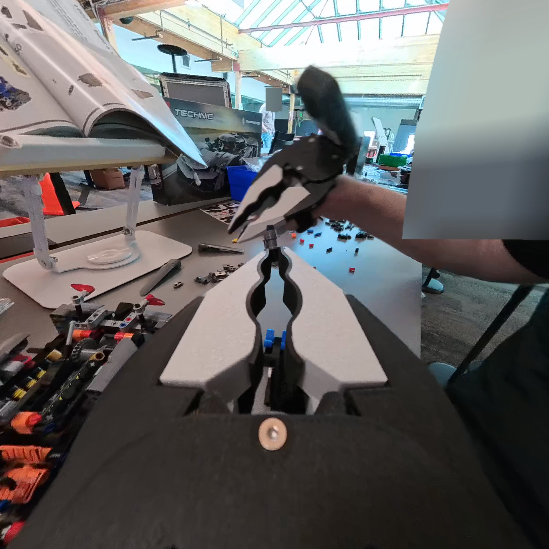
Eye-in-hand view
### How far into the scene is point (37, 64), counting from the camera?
In this image, the depth of point (37, 64) is roughly 25.3 centimeters.

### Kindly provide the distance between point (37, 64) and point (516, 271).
The direct distance between point (37, 64) and point (516, 271) works out to 63.5 centimeters.

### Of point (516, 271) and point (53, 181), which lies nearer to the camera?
Between point (53, 181) and point (516, 271), the nearer to the camera turns out to be point (516, 271).

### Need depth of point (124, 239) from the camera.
The range from the camera to point (124, 239) is 44.4 centimeters.

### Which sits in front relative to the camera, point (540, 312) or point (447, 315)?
Between point (447, 315) and point (540, 312), the nearer to the camera turns out to be point (540, 312).

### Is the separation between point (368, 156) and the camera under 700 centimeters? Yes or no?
Yes.

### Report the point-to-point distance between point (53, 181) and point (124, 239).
Measured point to point, point (53, 181) and point (124, 239) are 175.7 centimeters apart.

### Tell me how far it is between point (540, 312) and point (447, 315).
Straight-line distance, point (540, 312) to point (447, 315): 163.8 centimeters.

